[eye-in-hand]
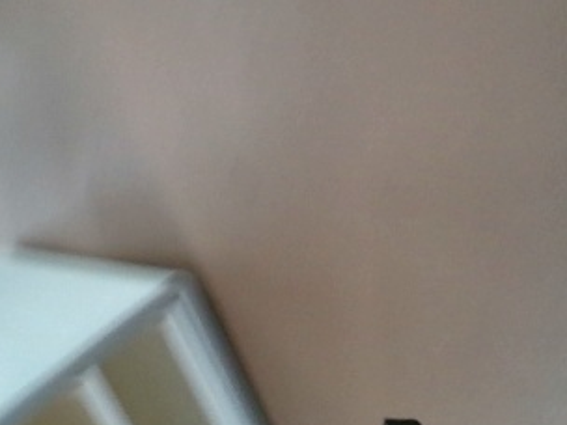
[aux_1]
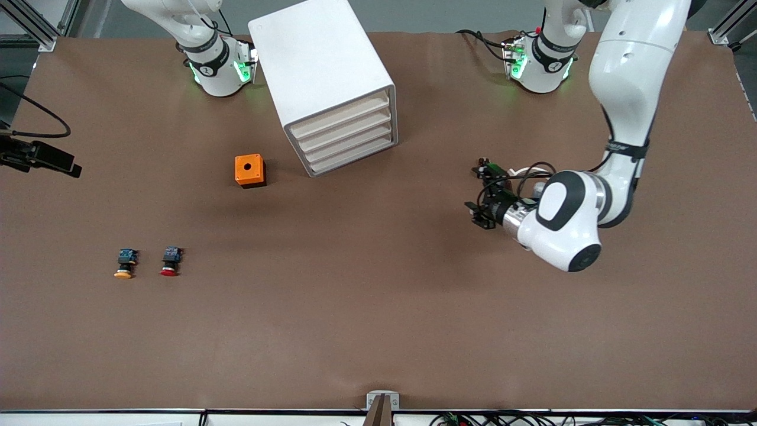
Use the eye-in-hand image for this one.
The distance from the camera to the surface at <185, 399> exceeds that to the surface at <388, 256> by 6.1 in.
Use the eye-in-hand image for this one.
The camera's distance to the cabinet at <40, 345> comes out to 17.3 in.
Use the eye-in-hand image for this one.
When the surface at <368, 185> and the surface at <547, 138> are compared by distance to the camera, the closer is the surface at <547, 138>.
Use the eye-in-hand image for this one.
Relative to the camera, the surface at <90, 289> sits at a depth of 19.4 in.
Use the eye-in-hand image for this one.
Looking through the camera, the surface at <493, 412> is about 13.1 in away.
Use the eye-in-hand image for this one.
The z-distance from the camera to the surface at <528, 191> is 10.2 in.
